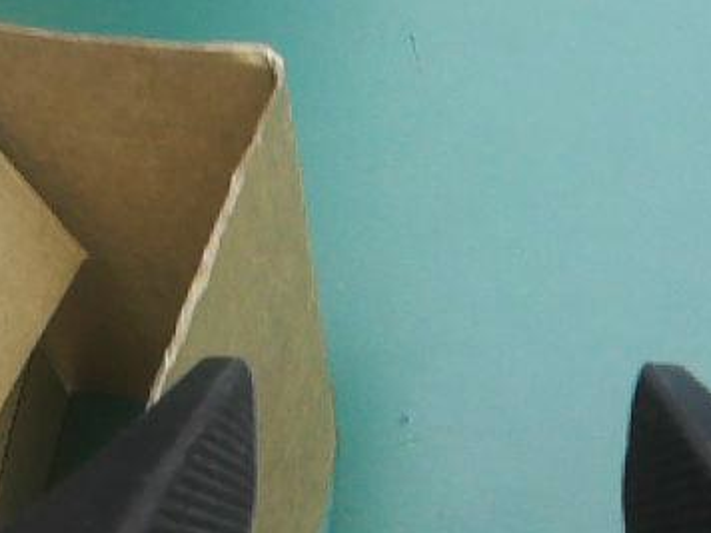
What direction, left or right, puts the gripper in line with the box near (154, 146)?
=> left
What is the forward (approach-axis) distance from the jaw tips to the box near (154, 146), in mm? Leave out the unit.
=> 135
